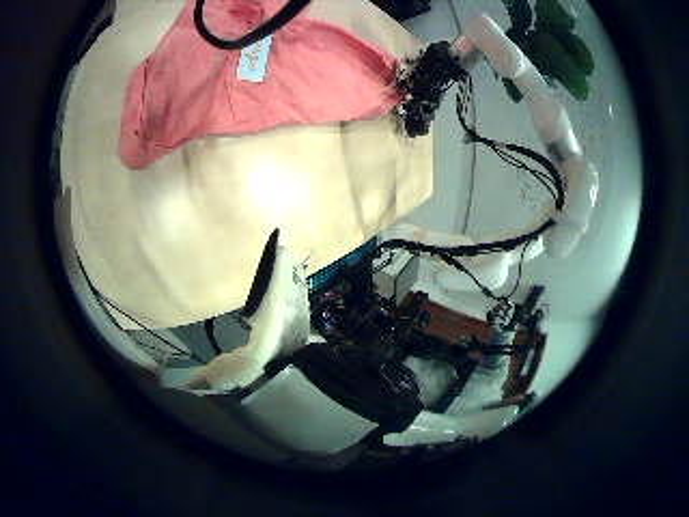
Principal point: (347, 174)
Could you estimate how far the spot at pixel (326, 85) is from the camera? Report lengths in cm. 28.2cm or so.
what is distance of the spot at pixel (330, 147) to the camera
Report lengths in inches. The camera is 13.2in from the spot at pixel (330, 147).
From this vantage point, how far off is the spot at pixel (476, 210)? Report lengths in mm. About 989mm.
